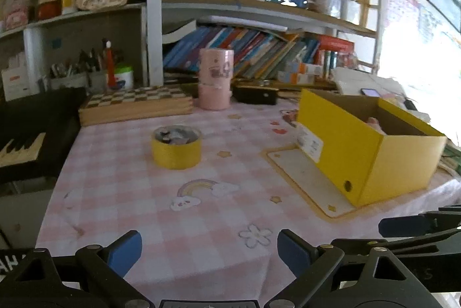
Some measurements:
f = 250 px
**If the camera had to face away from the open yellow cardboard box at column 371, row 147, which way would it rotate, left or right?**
left

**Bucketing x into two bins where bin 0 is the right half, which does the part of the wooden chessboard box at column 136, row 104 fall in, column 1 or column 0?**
column 1

